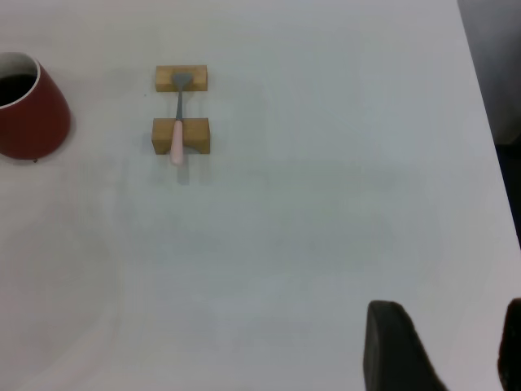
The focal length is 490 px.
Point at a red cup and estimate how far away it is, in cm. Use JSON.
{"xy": [35, 121], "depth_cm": 53.8}
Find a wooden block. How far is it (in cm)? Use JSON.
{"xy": [165, 72], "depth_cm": 64.3}
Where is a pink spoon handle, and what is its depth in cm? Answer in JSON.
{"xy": [176, 150], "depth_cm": 54.8}
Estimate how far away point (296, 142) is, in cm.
60.9
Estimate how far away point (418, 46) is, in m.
0.697
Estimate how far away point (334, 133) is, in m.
0.619
